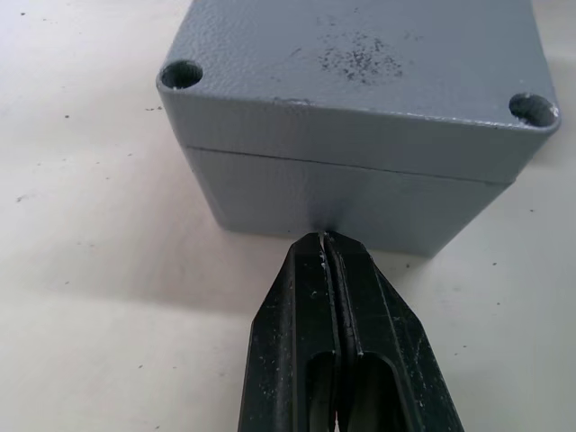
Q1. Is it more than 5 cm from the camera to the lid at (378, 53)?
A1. yes

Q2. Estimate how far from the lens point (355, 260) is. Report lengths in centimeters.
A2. From the viewpoint of this photo, point (355, 260) is 7.9 cm away.

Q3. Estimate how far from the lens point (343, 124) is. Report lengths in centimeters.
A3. The depth of point (343, 124) is 6.2 cm.

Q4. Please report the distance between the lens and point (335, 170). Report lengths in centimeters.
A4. Point (335, 170) sits 7.1 cm from the camera.

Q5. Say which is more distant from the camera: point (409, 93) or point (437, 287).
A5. Comparing point (409, 93) with point (437, 287), the object at greater depth is point (437, 287).

